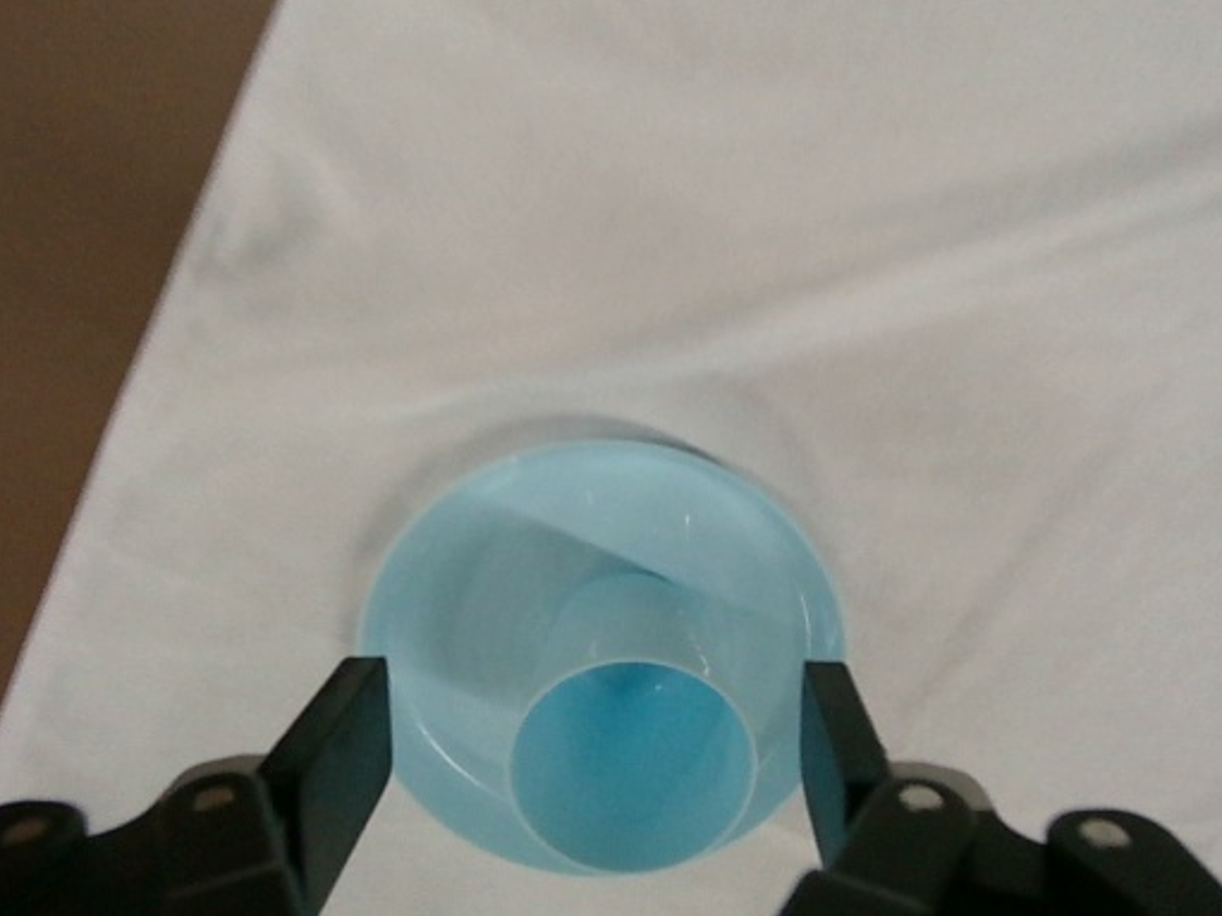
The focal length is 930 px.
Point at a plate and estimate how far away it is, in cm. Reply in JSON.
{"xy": [453, 589], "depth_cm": 35.2}
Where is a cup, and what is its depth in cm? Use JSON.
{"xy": [630, 768], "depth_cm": 33.1}
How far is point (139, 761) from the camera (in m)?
0.37
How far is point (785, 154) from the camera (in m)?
0.32
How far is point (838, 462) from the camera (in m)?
0.35
